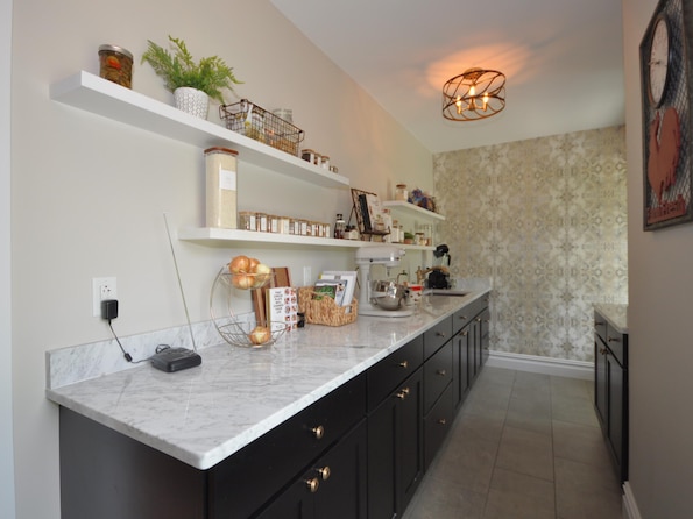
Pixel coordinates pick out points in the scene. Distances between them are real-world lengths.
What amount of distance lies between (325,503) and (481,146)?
13.4 ft

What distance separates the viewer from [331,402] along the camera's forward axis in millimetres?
1057

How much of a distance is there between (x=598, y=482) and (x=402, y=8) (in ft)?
9.31

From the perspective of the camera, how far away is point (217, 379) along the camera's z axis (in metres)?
1.02

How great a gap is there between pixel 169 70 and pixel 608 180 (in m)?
4.05

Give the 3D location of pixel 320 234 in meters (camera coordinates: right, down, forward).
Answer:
(-0.14, -0.14, 1.89)

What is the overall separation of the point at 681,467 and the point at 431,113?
293 cm

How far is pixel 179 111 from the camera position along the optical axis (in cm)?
114

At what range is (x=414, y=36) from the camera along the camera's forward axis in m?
2.10

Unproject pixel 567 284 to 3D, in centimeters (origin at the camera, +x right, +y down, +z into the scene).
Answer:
(235, 27, 373)

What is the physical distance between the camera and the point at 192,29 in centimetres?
138

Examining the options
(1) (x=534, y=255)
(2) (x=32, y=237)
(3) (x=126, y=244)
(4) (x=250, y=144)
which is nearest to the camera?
(2) (x=32, y=237)

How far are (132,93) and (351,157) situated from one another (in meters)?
1.71

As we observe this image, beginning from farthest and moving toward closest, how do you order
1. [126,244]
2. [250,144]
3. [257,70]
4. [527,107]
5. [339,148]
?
[527,107] > [339,148] > [257,70] > [250,144] > [126,244]

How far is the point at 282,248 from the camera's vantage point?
185 cm

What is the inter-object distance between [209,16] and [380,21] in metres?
0.98

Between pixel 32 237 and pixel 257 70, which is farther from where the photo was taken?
pixel 257 70

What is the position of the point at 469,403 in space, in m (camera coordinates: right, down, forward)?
(1.07, 1.25, 3.03)

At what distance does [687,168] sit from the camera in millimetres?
952

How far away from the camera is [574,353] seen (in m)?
3.71

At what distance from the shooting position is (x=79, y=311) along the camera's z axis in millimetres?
1035

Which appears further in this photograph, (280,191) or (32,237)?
(280,191)
